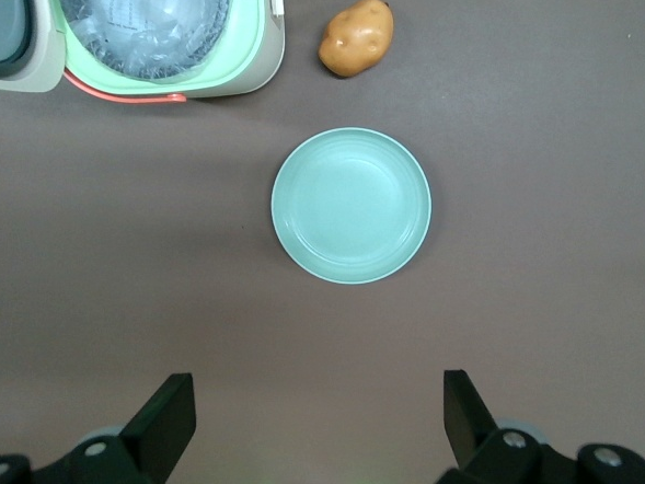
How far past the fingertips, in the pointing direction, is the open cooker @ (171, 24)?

about 21.7cm

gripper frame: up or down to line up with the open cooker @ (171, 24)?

up

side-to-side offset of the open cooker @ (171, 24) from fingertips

left 13.9cm

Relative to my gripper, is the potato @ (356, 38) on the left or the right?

right

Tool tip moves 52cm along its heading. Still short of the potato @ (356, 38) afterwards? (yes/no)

no

